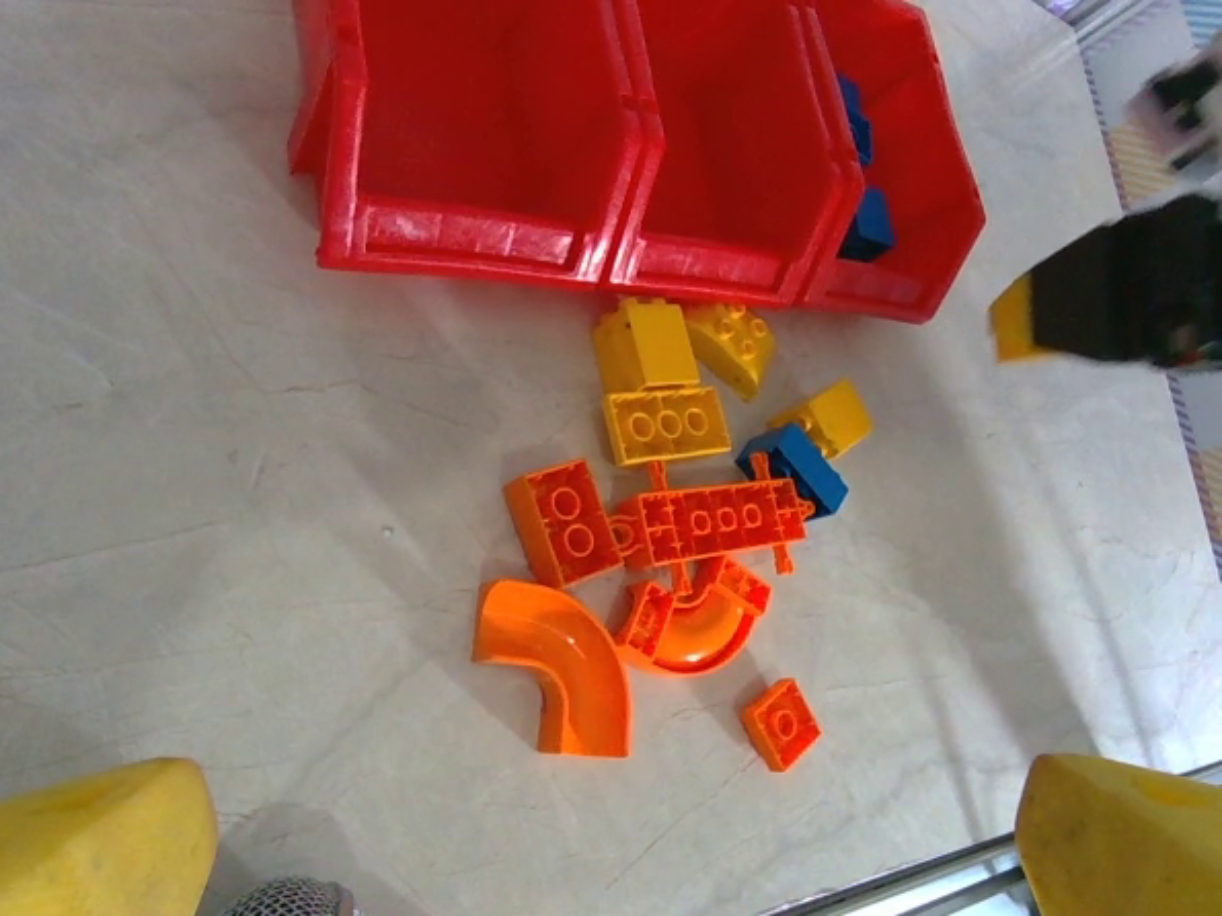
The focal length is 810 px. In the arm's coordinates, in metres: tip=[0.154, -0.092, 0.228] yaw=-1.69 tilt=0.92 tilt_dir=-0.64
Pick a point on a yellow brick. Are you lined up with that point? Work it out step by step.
Yellow brick: at (643, 348)
Going straight down, the gripper lands at: (256, 772)
Error right in the picture ≈ 0.136 m
Error up in the picture ≈ 0.177 m
Picture right, in the arm's axes = (cos(yaw), sin(yaw)) = (cos(-1.69), sin(-1.69)) = (-0.119, -0.993)
Picture up, in the arm's axes = (-sin(yaw), cos(yaw)) = (0.993, -0.119)
Move = error right · picture right + error up · picture up = 0.136 · (-0.119, -0.993) + 0.177 · (0.993, -0.119) = (0.160, -0.156) m
Goal = tip + move = (0.154, -0.092) + (0.160, -0.156) = (0.314, -0.248) m
Length of the move = √(0.160² + (-0.156)²) = 0.223 m
Lined up (within 0.02 m)? 0.223 ≥ 0.02, so no
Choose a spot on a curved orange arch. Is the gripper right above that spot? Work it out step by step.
Curved orange arch: at (532, 627)
Going straight down, the gripper lands at: (256, 772)
Error right in the picture ≈ 0.094 m
Error up in the picture ≈ 0.053 m
Picture right, in the arm's axes = (cos(yaw), sin(yaw)) = (cos(-1.69), sin(-1.69)) = (-0.119, -0.993)
Picture up, in the arm's axes = (-sin(yaw), cos(yaw)) = (0.993, -0.119)
Move = error right · picture right + error up · picture up = 0.094 · (-0.119, -0.993) + 0.053 · (0.993, -0.119) = (0.041, -0.100) m
Goal = tip + move = (0.154, -0.092) + (0.041, -0.100) = (0.195, -0.192) m
Length of the move = √(0.041² + (-0.100)²) = 0.108 m
Lined up (within 0.02 m)? 0.108 ≥ 0.02, so no
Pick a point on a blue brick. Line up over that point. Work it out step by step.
Blue brick: at (797, 461)
Going straight down, the gripper lands at: (256, 772)
Error right in the picture ≈ 0.227 m
Error up in the picture ≈ 0.141 m
Picture right, in the arm's axes = (cos(yaw), sin(yaw)) = (cos(-1.69), sin(-1.69)) = (-0.119, -0.993)
Picture up, in the arm's axes = (-sin(yaw), cos(yaw)) = (0.993, -0.119)
Move = error right · picture right + error up · picture up = 0.227 · (-0.119, -0.993) + 0.141 · (0.993, -0.119) = (0.113, -0.242) m
Goal = tip + move = (0.154, -0.092) + (0.113, -0.242) = (0.267, -0.334) m
Length of the move = √(0.113² + (-0.242)²) = 0.267 m
Lined up before moving (within 0.02 m)? 0.267 ≥ 0.02, so no
